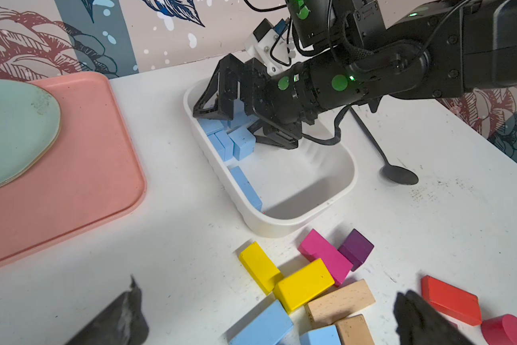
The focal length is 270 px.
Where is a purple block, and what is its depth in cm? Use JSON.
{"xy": [357, 247], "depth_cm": 31.5}
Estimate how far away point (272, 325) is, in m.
0.27
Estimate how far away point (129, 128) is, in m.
0.41
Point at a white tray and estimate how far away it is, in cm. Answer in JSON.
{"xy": [301, 179], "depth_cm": 39.8}
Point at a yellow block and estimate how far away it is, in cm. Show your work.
Location: (301, 287)
Edge pixels: (279, 300), (328, 270)
Span in pixels = sqrt((328 - 279)**2 + (300 - 270)**2) = 57 px
Real span ~ 6.0 cm
Distance = focal length * real span / span in pixels = 270 * 6.0 / 57 = 28.4 cm
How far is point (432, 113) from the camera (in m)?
0.56
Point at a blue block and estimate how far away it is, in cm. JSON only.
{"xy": [258, 337], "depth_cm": 25.8}
